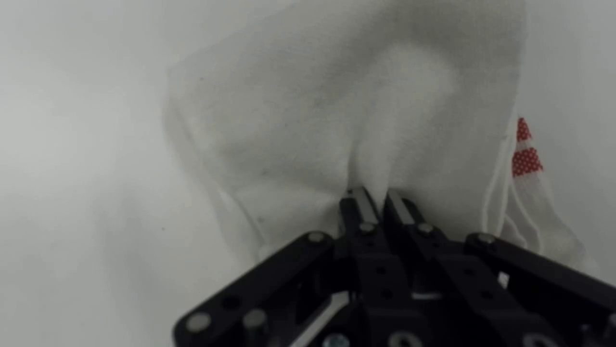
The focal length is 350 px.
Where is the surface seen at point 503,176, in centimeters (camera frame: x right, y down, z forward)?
(8.5, 0.0, 15.6)

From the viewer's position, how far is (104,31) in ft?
0.64

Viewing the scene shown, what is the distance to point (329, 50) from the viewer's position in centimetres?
15.4

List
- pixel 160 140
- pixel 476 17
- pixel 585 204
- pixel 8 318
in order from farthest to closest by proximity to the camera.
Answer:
pixel 8 318 → pixel 160 140 → pixel 585 204 → pixel 476 17

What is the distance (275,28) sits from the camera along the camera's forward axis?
0.16m

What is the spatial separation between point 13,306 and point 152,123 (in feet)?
0.49

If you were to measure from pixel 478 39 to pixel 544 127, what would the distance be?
5.5 cm

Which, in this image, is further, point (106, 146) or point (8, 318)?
point (8, 318)

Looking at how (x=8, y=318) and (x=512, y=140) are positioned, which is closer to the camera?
(x=512, y=140)

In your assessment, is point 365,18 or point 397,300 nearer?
point 397,300

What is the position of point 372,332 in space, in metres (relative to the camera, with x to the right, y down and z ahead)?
(0.013, 0.033, 0.075)

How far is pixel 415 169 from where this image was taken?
160mm

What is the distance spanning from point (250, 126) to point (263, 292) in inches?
3.57

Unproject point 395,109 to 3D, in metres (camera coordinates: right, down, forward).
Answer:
(0.038, -0.029, 0.158)

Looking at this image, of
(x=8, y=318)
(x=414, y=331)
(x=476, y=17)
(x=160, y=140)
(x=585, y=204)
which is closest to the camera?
(x=414, y=331)

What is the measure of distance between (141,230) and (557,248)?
21.3 centimetres

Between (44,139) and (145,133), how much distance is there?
65 millimetres

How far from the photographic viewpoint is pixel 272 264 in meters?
0.11

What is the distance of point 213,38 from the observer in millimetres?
184

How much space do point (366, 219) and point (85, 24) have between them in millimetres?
187

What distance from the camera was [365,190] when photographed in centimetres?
16.5

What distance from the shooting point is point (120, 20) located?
0.630ft

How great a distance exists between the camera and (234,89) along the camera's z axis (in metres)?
0.17
